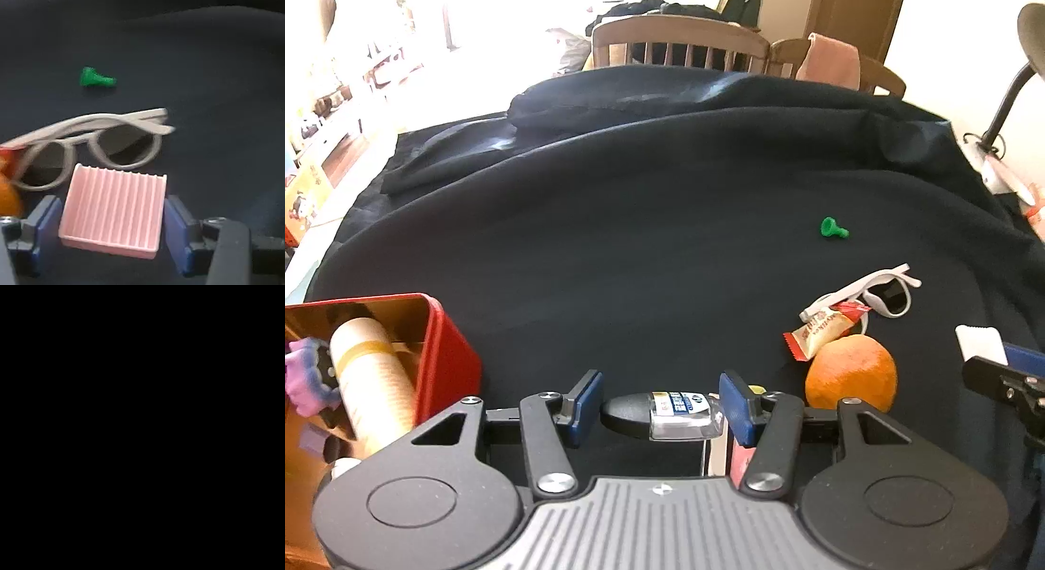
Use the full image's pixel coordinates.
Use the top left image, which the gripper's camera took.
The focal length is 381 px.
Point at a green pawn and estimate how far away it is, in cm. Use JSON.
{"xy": [96, 77], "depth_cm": 31.1}
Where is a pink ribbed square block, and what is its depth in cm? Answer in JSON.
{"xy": [114, 211], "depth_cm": 12.8}
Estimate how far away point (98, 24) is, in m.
0.361
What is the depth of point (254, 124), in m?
0.263
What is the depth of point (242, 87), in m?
0.289
